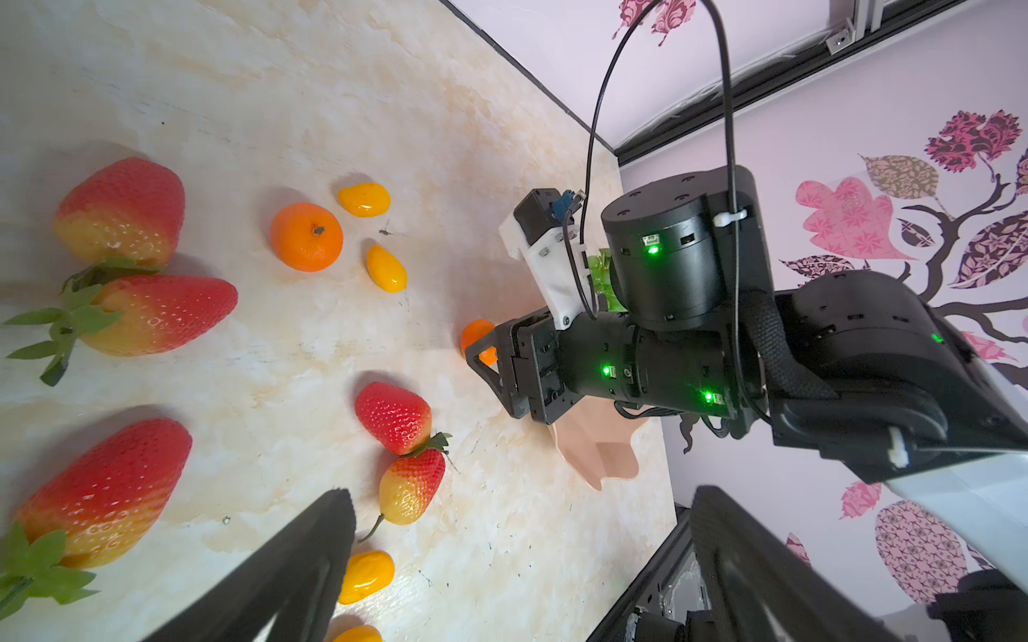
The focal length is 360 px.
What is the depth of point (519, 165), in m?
0.487
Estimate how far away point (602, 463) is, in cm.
42.4
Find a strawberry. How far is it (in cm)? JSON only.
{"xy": [119, 215], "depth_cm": 16.3}
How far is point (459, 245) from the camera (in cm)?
37.0
